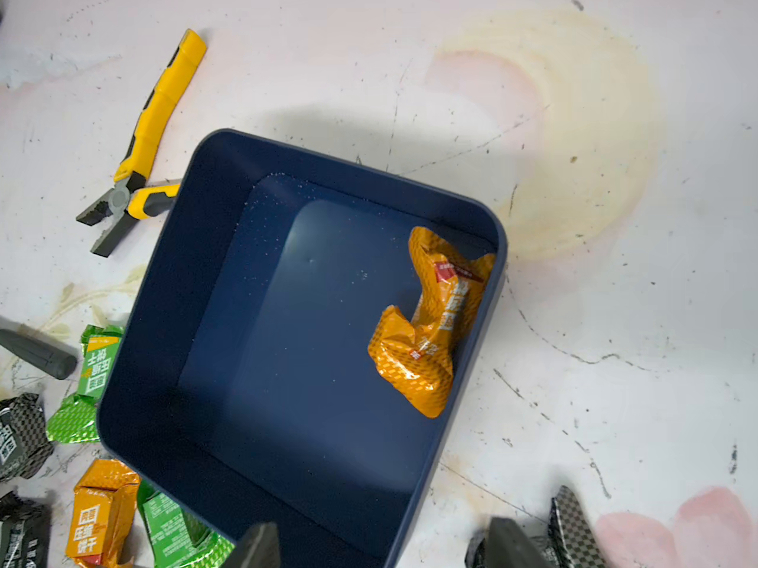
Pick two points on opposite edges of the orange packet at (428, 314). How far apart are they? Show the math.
Physical size: about 8.0 cm
Endpoints: (401, 392), (452, 247)
Apparent size = sqrt((452 - 401)^2 + (392 - 247)^2) = 154 px
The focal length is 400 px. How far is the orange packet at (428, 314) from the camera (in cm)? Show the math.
Distance from the camera = focal length * physical size / apparent size = 400 * 8.0 / 154 = 20.8 cm
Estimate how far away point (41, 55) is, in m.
0.376
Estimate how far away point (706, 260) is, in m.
0.203
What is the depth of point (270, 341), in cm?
26.5
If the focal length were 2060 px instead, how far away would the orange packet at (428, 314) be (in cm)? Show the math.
Distance from the camera = focal length * physical size / apparent size = 2060 * 8.0 / 154 = 107.0 cm
